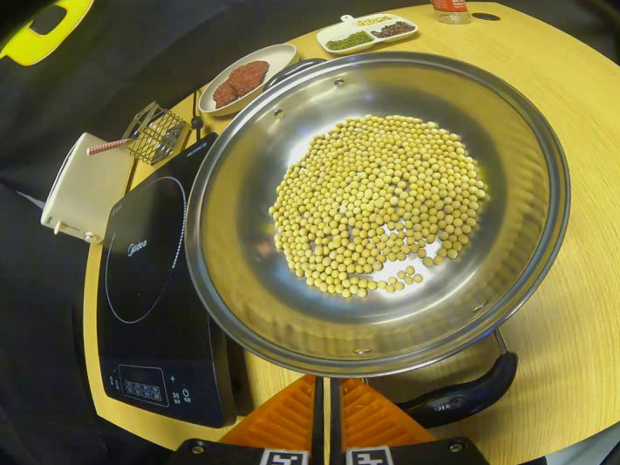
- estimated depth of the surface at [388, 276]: 18 centimetres
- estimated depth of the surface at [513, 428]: 11 centimetres
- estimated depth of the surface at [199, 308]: 22 centimetres
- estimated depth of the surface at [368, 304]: 17 centimetres
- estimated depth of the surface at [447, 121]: 19 centimetres
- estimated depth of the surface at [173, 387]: 20 centimetres
